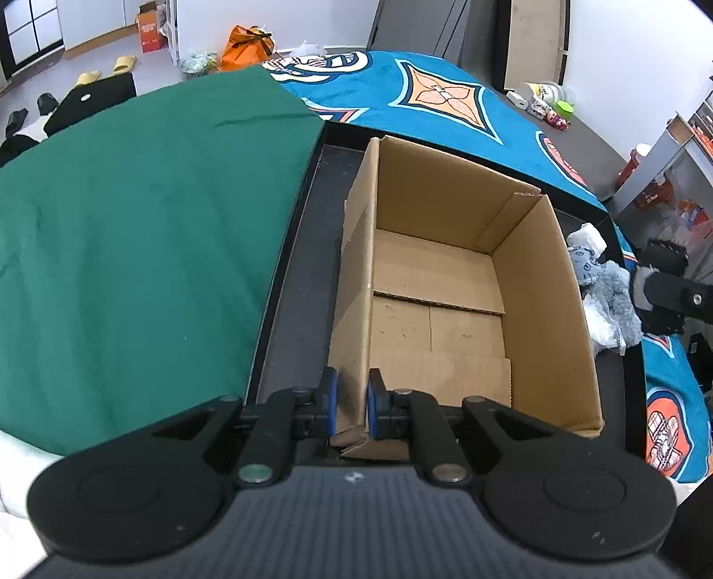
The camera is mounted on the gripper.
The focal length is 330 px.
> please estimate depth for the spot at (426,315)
About 26.1 cm.
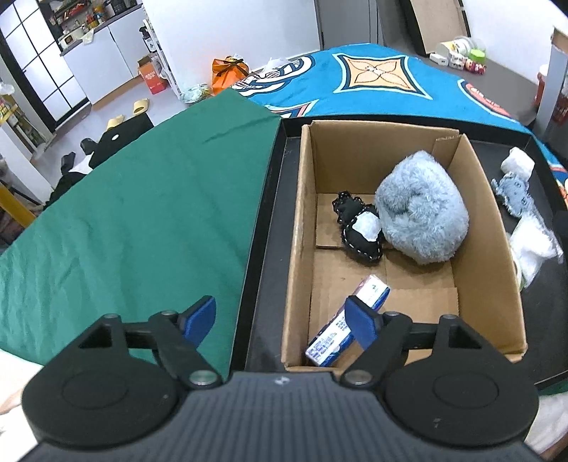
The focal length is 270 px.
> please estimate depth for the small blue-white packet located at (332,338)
About 16.2 cm.
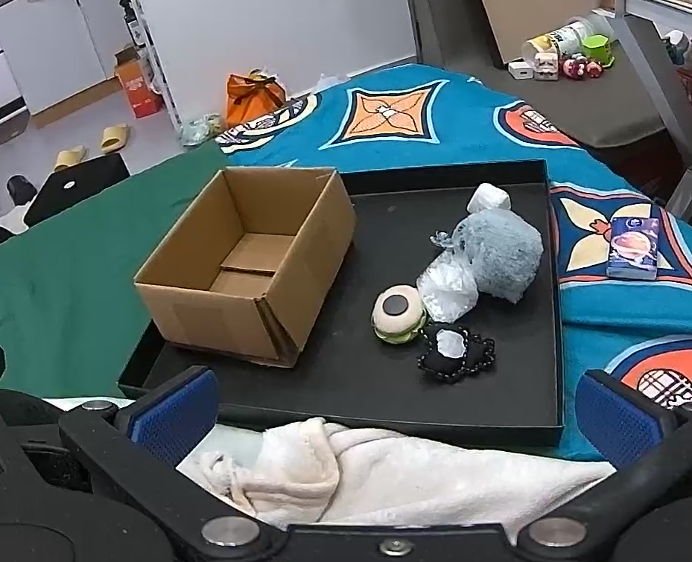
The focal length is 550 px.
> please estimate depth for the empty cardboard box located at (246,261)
About 64.0 cm.
